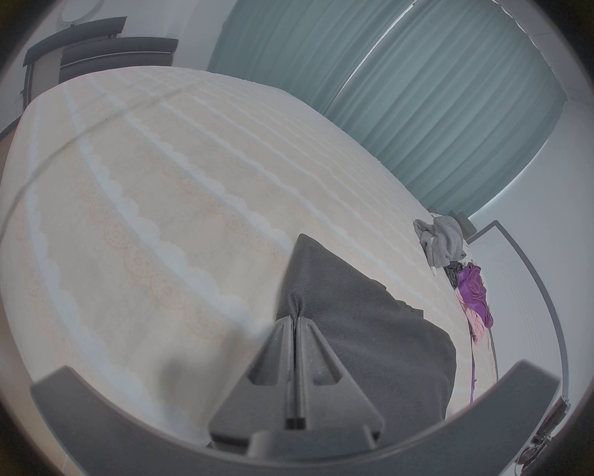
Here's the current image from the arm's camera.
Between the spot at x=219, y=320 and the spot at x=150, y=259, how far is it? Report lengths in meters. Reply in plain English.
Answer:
A straight line from the spot at x=150, y=259 to the spot at x=219, y=320 would be 0.061 meters long.
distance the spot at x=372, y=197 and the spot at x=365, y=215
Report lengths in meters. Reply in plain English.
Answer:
The direct distance between the spot at x=372, y=197 and the spot at x=365, y=215 works out to 0.128 meters.
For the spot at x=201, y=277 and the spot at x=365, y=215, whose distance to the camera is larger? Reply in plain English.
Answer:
Of the two, the spot at x=201, y=277 and the spot at x=365, y=215, the farther is the spot at x=365, y=215.
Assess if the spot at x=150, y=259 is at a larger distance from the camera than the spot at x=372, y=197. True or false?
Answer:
false
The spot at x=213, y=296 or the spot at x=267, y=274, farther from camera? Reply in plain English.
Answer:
Seen from the camera, of the spot at x=213, y=296 and the spot at x=267, y=274 the further one is the spot at x=267, y=274.
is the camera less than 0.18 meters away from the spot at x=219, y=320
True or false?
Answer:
true
